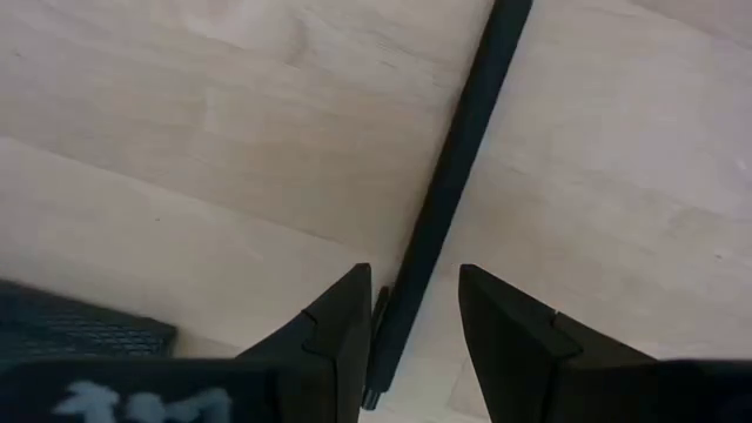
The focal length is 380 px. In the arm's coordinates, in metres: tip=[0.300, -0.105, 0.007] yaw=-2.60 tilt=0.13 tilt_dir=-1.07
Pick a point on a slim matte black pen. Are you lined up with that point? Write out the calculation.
Slim matte black pen: at (445, 193)
Where the gripper would land: (411, 265)
Error right in the image ≈ 0.009 m
Error up in the image ≈ 0.023 m
Image right, in the arm's axes = (cos(yaw), sin(yaw)) = (cos(-2.60), sin(-2.60)) = (-0.857, -0.516)
Image up, in the arm's axes = (-sin(yaw), cos(yaw)) = (0.516, -0.857)
Move = error right * image right + error up * image up = 0.009 * (-0.857, -0.516) + 0.023 * (0.516, -0.857) = (0.004, -0.024) m
Target = tip + move = (0.300, -0.105) + (0.004, -0.024) = (0.304, -0.129) m
Length of the move = sqrt(0.004^2 + (-0.024)^2) = 0.024 m
Lined up (within 0.02 m)? 0.024 >= 0.02, so no
